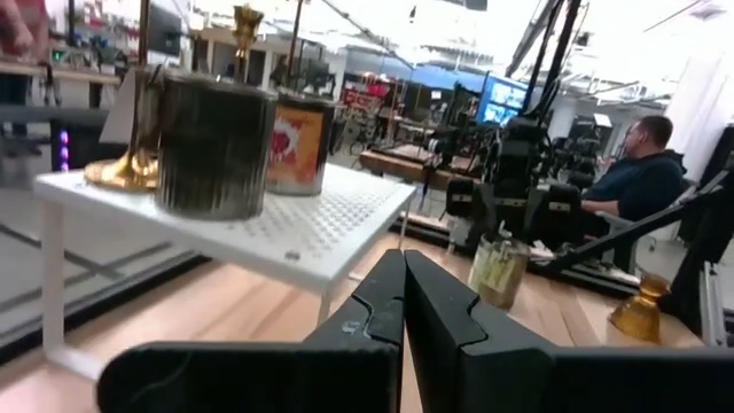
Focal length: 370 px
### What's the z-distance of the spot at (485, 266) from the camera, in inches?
21.8 inches

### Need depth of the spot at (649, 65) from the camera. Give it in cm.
401.7 centimetres

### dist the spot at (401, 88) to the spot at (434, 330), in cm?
447.1 centimetres

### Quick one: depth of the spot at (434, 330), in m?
0.072 metres

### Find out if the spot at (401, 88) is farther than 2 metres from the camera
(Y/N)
Y

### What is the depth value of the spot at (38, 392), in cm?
27.7 centimetres

